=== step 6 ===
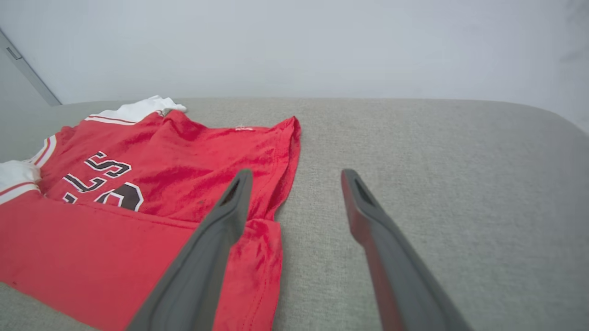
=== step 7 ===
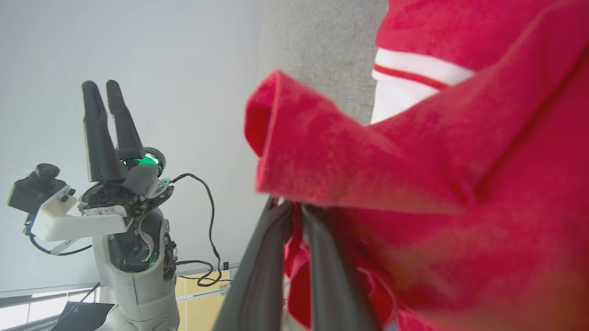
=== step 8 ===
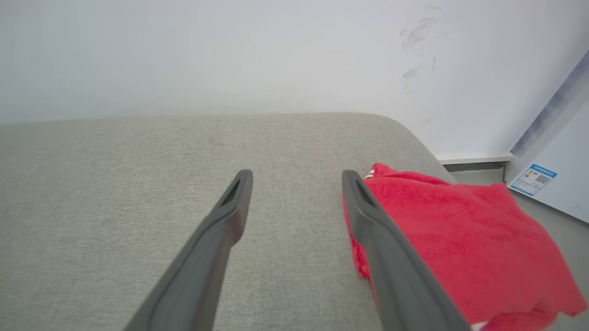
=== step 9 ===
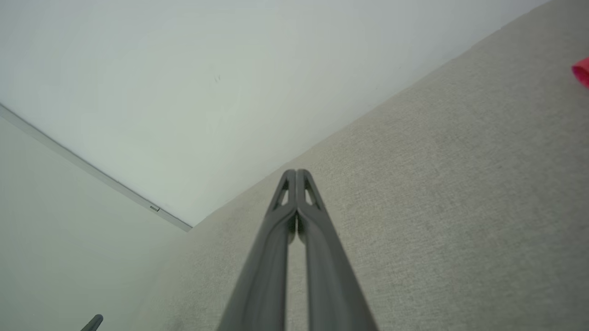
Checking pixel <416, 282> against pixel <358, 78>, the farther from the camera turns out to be pixel <358, 78>.
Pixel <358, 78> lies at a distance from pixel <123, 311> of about 41.1 inches.
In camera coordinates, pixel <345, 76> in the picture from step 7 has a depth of 6.4 inches.
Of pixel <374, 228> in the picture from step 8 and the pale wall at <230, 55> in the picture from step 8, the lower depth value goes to pixel <374, 228> in the picture from step 8.
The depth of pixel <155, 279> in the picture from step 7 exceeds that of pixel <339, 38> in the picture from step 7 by 3.5 inches.
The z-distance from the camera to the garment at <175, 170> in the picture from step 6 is 9.4 inches.
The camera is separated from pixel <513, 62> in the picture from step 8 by 22.2 inches.
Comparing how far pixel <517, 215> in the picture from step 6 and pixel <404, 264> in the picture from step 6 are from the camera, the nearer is pixel <404, 264> in the picture from step 6.
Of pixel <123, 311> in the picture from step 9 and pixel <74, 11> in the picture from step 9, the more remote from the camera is pixel <123, 311> in the picture from step 9.
